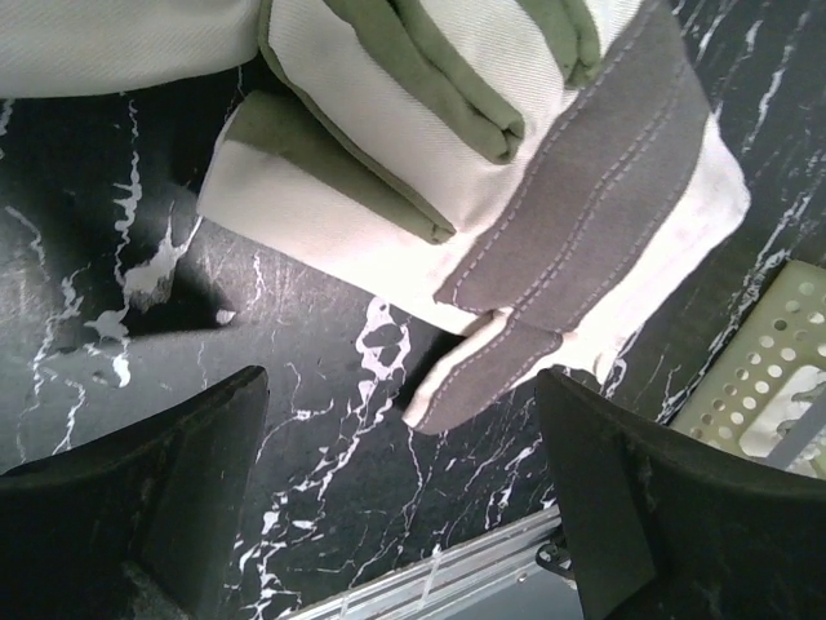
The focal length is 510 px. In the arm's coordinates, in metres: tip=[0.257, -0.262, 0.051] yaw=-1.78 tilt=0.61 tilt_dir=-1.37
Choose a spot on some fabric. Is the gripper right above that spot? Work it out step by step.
Fabric: at (65, 48)
Going straight down, the gripper lands at: (339, 309)
Offset right in the image ≈ -0.055 m
Offset up in the image ≈ 0.089 m
Image right, in the arm's axes = (cos(yaw), sin(yaw)) = (cos(-1.78), sin(-1.78)) = (-0.208, -0.978)
Image up, in the arm's axes = (-sin(yaw), cos(yaw)) = (0.978, -0.208)
Move = offset right · image right + offset up · image up = -0.055 · (-0.208, -0.978) + 0.089 · (0.978, -0.208) = (0.098, 0.035) m
New position = tip + move = (0.257, -0.262) + (0.098, 0.035) = (0.355, -0.227) m
Length of the move = √(0.098² + 0.035²) = 0.104 m
Lined up (within 0.02 m)? 0.104 ≥ 0.02, so no
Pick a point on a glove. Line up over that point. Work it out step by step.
Glove: at (511, 168)
Going straight down, the gripper lands at: (339, 309)
Offset right in the image ≈ 0.058 m
Offset up in the image ≈ 0.044 m
Image right, in the arm's axes = (cos(yaw), sin(yaw)) = (cos(-1.78), sin(-1.78)) = (-0.208, -0.978)
Image up, in the arm's axes = (-sin(yaw), cos(yaw)) = (0.978, -0.208)
Move = offset right · image right + offset up · image up = 0.058 · (-0.208, -0.978) + 0.044 · (0.978, -0.208) = (0.031, -0.066) m
New position = tip + move = (0.257, -0.262) + (0.031, -0.066) = (0.288, -0.328) m
Length of the move = √(0.031² + (-0.066)²) = 0.073 m
Lined up to begin with (within 0.02 m)? 0.073 ≥ 0.02, so no
